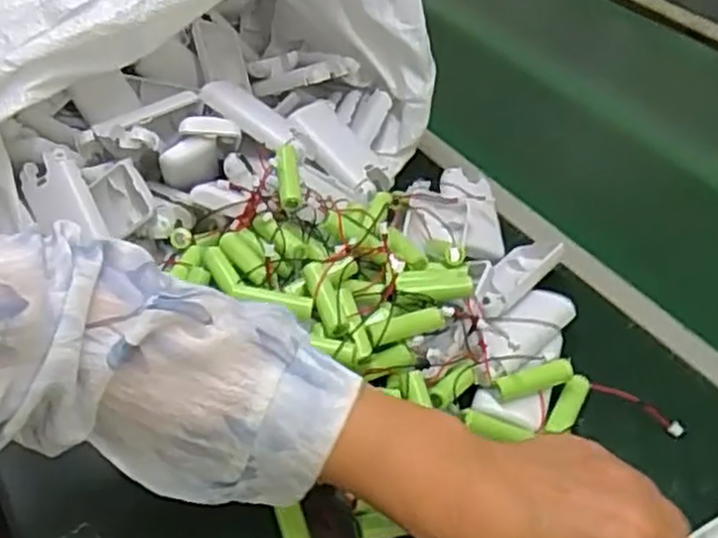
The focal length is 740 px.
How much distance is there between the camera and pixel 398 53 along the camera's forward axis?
59.6 cm

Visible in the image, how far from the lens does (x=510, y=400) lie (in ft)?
1.49

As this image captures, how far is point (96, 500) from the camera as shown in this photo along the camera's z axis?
0.43 m

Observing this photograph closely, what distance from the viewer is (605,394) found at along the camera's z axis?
0.47m

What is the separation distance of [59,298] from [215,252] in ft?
0.57

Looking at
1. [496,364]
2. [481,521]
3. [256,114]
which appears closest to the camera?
[481,521]

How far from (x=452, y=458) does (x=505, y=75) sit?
0.59 m

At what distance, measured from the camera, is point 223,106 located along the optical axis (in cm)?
54.8

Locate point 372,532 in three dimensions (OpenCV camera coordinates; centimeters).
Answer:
(0.7, 13.9, 39.1)

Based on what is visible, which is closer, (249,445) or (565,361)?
(249,445)

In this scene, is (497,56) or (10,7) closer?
(10,7)

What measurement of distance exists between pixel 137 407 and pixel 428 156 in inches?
15.76

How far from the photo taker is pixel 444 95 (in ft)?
2.83

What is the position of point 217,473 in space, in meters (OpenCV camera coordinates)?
(-0.066, 0.096, 0.345)

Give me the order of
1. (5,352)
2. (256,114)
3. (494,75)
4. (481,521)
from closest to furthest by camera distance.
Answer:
(5,352), (481,521), (256,114), (494,75)

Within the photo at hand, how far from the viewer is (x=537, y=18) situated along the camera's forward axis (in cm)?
94.1

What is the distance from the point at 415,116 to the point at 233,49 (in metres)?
0.17

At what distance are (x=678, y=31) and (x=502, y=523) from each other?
0.75m

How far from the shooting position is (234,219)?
0.50 m

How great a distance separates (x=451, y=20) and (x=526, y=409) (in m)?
0.58

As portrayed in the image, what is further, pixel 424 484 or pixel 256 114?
pixel 256 114

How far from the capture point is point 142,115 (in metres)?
0.54

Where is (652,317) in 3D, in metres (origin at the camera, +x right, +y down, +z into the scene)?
(0.205, 0.034, 0.527)
